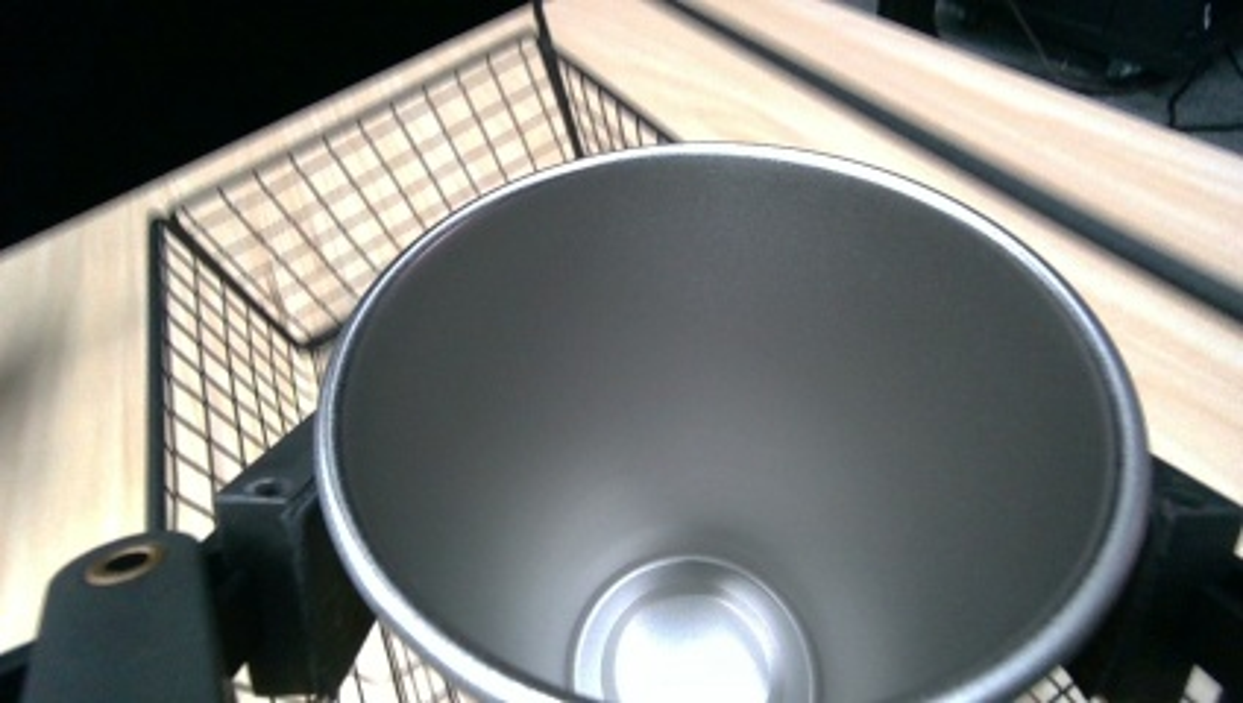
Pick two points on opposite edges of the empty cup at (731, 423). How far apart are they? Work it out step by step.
True size: about 8.5 cm
Edge pixels: (318, 423), (1141, 423)
Size in pixels = 1141 - 318 = 823 px
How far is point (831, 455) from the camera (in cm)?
10.6
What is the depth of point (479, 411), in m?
0.10
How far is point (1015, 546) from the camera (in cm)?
7.4
